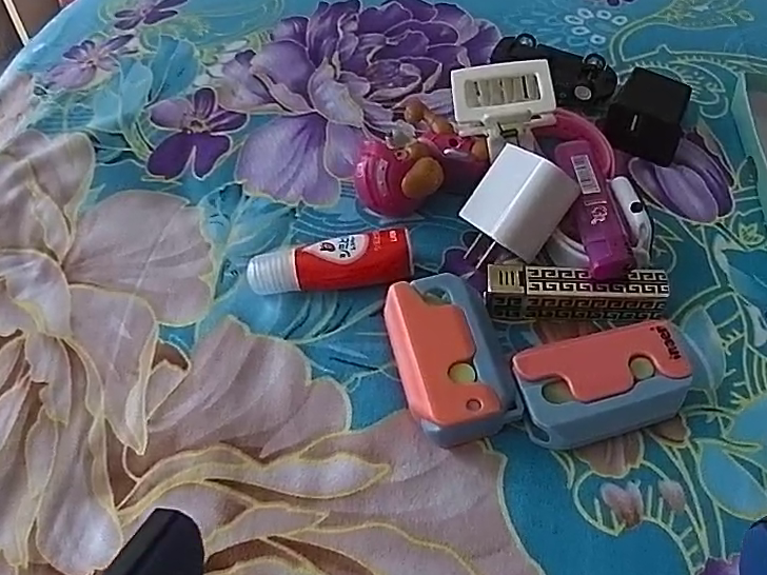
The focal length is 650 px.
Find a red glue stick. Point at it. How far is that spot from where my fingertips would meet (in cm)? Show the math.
Where the fingertips would meet: at (466, 492), depth ≈ 13.1 cm
Red glue stick: at (329, 257), depth ≈ 28.2 cm
Forward = object depth − fingertip depth = 28.2 − 13.1 = 15.1 cm
Right of the fingertips ≈ -6.1 cm
Down from the fingertips ≈ -6.5 cm
Total distance = √(forward² + right² + down²) = √(15.1² + (-6.1)² + (-6.5)²) = 17.5 cm
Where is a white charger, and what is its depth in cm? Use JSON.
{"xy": [517, 199], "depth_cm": 27.4}
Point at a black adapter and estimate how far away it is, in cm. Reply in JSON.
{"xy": [650, 114], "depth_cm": 32.8}
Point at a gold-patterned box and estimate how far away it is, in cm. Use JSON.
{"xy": [575, 292], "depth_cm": 27.1}
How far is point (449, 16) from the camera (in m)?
0.42
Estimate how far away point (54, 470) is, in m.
0.24
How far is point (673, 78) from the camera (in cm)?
38.7
